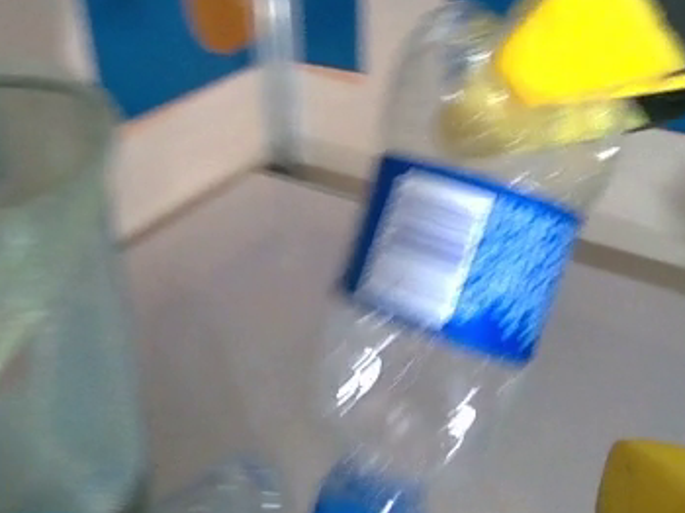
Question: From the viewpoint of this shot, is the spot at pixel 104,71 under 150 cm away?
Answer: Yep

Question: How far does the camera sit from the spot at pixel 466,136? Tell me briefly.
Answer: Around 19.3 cm.

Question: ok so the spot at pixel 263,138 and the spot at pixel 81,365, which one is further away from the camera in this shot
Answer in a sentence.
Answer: The more distant is the spot at pixel 263,138.

